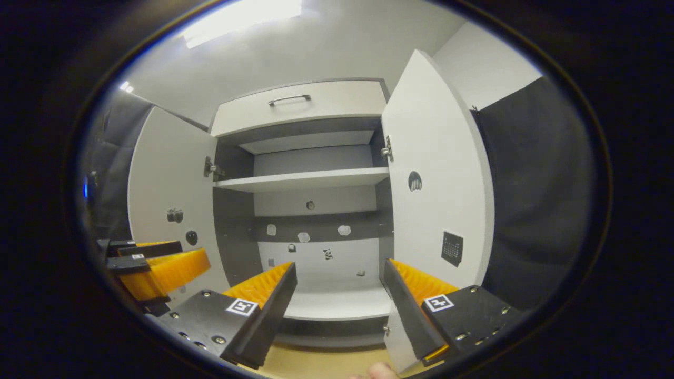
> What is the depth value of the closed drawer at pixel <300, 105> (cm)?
About 21.3 centimeters.
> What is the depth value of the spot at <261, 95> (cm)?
About 21.4 centimeters.
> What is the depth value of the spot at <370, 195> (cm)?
About 35.1 centimeters.
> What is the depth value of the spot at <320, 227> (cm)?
About 34.4 centimeters.
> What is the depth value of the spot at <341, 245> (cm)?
About 34.8 centimeters.
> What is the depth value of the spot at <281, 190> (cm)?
About 32.8 centimeters.
